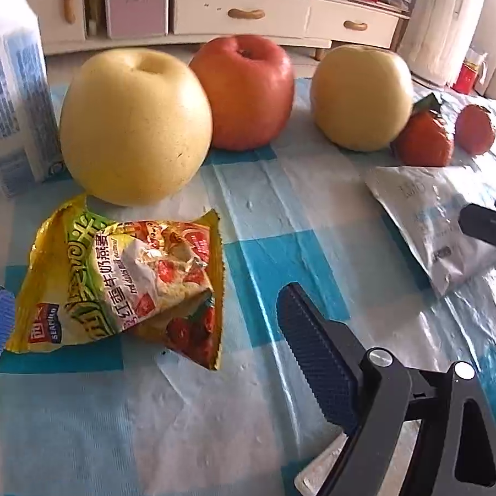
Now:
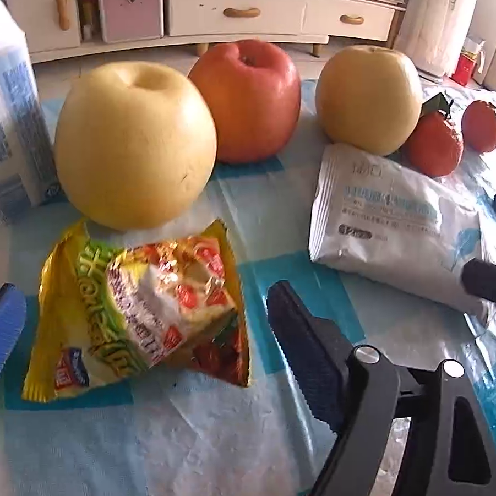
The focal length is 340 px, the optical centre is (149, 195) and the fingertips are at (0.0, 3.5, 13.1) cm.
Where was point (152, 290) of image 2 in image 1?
[134, 260]
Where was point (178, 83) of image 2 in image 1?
[178, 70]
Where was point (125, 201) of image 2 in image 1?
[123, 176]
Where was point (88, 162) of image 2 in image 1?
[90, 138]
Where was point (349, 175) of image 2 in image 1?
[340, 166]
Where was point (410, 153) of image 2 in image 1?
[401, 148]
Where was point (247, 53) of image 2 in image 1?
[244, 46]
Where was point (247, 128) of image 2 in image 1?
[242, 116]
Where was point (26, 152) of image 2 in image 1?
[32, 128]
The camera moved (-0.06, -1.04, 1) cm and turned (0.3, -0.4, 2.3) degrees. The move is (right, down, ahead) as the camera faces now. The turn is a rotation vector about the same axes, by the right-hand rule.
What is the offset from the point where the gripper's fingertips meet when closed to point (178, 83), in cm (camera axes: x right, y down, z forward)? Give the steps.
Same point in image 1: (178, 70)
Lens distortion: too large to triangulate
Estimated depth ~ 14.4 cm
Right of the camera ~ 1.3 cm
Down from the camera ~ -4.9 cm
Offset = (right, down, depth) - fingertips = (1.3, -4.9, 14.4) - (0.0, 3.5, 13.1) = (1.3, -8.4, 1.3) cm
Between the fingers? no
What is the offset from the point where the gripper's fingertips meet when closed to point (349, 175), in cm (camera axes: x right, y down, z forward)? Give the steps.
Same point in image 1: (340, 166)
Lens distortion: too large to triangulate
Estimated depth ~ 18.2 cm
Right of the camera ~ 12.3 cm
Down from the camera ~ -1.3 cm
Offset = (right, down, depth) - fingertips = (12.3, -1.3, 18.2) - (0.0, 3.5, 13.1) = (12.3, -4.8, 5.1) cm
Between the fingers? no
